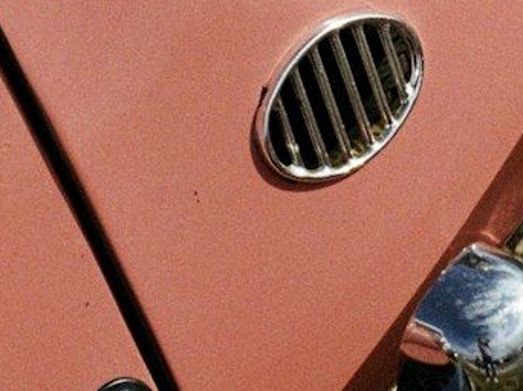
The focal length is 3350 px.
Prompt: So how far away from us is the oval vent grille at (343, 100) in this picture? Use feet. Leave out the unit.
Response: 4.1

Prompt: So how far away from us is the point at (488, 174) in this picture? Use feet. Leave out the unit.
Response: 4.3

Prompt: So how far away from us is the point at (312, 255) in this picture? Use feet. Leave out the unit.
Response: 4.1

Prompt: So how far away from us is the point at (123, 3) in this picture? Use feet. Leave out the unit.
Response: 4.0

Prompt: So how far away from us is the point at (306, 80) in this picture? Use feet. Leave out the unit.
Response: 4.1

